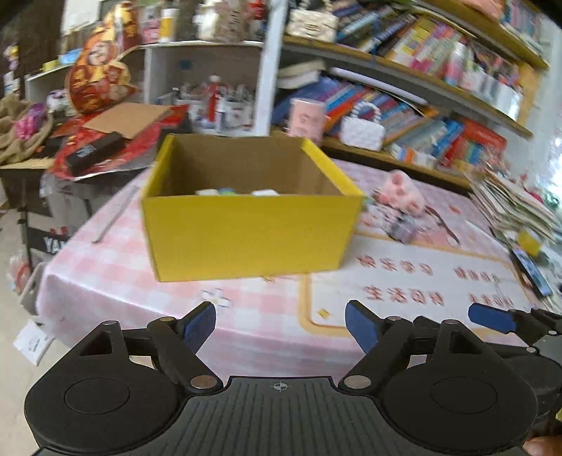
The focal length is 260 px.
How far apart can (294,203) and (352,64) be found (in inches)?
26.86

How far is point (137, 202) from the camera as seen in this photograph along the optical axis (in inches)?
16.64

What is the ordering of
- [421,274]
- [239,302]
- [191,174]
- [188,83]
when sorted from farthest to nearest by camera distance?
[188,83], [191,174], [421,274], [239,302]

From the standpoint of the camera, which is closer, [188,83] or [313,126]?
[313,126]

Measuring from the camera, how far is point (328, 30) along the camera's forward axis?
521 millimetres

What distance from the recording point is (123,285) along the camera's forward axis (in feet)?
0.928

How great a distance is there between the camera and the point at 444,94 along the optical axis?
66.2cm

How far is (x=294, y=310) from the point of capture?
11.86 inches

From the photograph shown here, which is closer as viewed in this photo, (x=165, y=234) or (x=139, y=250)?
(x=165, y=234)

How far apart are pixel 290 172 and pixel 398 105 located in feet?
1.679

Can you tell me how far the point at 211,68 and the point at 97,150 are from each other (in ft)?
2.041

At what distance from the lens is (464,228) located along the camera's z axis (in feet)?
1.793

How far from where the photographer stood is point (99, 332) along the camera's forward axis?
77 millimetres

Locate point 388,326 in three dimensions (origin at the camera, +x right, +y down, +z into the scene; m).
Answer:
(0.044, 0.034, 0.098)

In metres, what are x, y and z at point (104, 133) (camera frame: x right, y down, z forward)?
(-0.507, -0.311, 0.575)

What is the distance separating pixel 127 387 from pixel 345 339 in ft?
0.865

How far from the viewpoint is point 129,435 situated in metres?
0.037

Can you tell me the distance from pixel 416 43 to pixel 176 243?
85.8 centimetres

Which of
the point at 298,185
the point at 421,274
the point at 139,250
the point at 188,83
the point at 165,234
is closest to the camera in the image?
the point at 165,234

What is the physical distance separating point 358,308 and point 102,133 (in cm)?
78.8

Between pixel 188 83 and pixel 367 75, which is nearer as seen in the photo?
pixel 367 75

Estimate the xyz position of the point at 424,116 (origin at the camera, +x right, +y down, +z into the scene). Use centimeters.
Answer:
(46.6, -41.4, 69.7)

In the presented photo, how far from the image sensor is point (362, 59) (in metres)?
0.617
